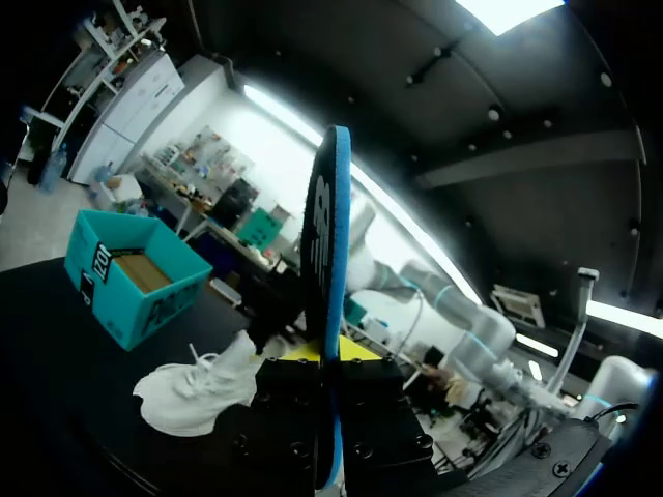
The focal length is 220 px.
(1) Need depth of the spot at (289, 204) from the camera. I need it in m.
Solution: The picture puts the spot at (289, 204) at a depth of 3.10m.
(2) What's the range from the camera to the spot at (312, 76), in m?
Solution: From where the picture was taken, the spot at (312, 76) is about 2.60m away.
(3) Of the spot at (428, 326) and the spot at (201, 199), which sits deeper in the scene?
Solution: As for the spot at (428, 326) and the spot at (201, 199), the farther away is the spot at (428, 326).
(4) Which one is less deep in the scene, the spot at (457, 134) or the spot at (355, 329)?
Solution: Of the spot at (457, 134) and the spot at (355, 329), nearest the camera position is the spot at (457, 134).
(5) In the actual world, the spot at (202, 187) is how far from the spot at (312, 76), in m?
Solution: The segment joining the spot at (202, 187) and the spot at (312, 76) has a length of 2.44m.
